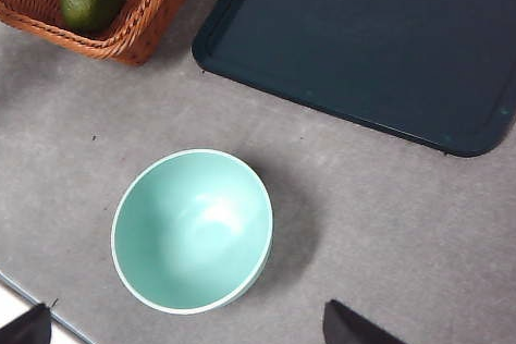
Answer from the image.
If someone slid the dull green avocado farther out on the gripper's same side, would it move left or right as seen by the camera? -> Left.
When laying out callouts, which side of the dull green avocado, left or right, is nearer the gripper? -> Right.
